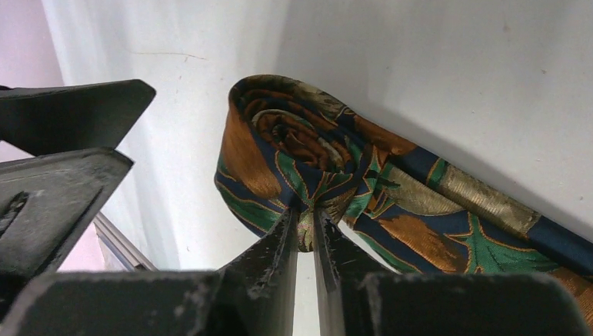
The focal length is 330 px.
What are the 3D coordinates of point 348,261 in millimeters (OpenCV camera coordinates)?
(14, 24, 85)

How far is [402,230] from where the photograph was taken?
152 millimetres

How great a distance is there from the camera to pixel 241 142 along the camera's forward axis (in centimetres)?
15.1

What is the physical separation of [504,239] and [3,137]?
26.0 centimetres

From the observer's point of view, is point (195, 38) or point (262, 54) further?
point (195, 38)

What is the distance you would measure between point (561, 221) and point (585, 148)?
2.9 centimetres

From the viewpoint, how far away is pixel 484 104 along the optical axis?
0.127 m

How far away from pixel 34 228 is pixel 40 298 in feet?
0.403

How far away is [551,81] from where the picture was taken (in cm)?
11.1

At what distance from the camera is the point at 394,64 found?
148mm

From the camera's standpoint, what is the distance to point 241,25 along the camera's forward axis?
0.688 feet

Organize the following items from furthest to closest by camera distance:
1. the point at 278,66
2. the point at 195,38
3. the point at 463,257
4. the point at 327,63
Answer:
1. the point at 195,38
2. the point at 278,66
3. the point at 327,63
4. the point at 463,257

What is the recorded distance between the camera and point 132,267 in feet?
1.829

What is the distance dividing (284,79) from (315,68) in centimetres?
1.8

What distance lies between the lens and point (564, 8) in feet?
0.339

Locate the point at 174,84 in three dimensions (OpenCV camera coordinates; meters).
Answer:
(-0.104, -0.071, 0.288)

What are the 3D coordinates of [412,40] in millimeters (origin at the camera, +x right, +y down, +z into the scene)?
(49, -54, 139)

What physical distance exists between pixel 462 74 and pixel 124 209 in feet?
1.648

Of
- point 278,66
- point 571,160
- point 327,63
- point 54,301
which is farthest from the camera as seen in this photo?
point 278,66

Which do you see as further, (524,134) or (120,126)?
(120,126)

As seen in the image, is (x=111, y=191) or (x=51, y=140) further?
(x=51, y=140)

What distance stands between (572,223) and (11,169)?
0.667 ft

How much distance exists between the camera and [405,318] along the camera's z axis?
0.115ft
